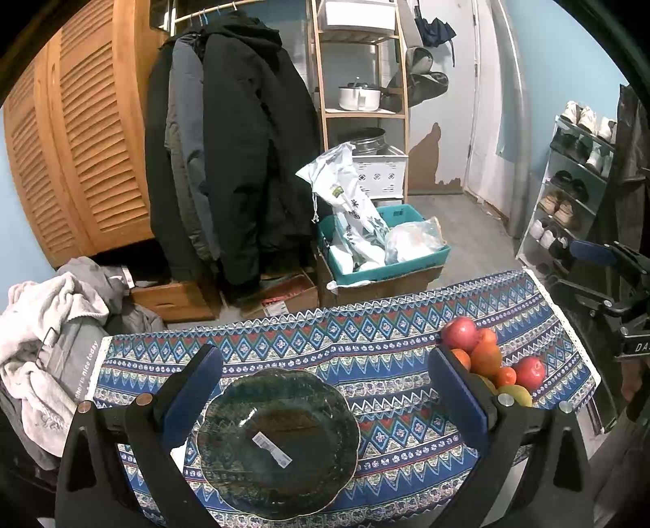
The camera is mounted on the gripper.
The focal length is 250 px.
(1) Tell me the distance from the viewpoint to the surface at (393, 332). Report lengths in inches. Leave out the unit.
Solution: 18.1
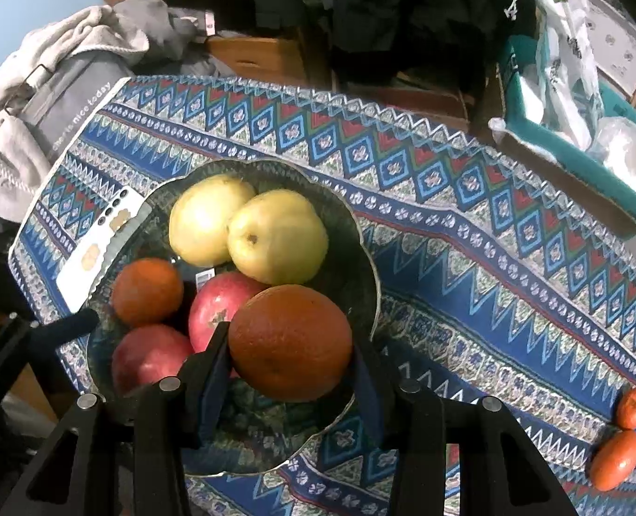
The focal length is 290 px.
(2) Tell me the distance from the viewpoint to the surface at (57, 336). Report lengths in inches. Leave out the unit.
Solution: 4.7
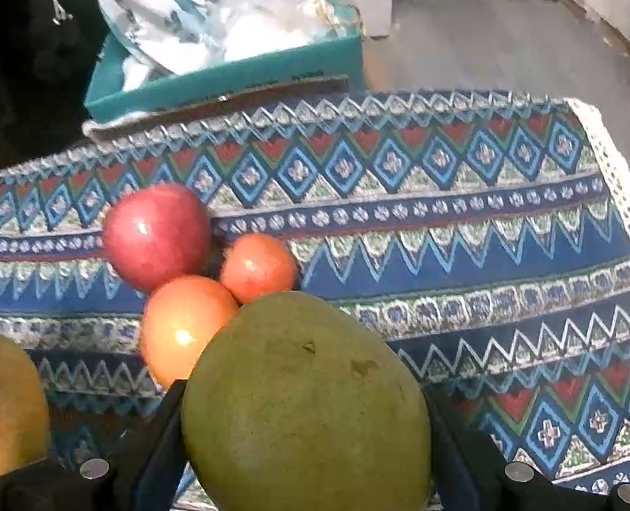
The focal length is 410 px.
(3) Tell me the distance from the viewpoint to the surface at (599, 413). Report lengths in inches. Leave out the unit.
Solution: 7.3
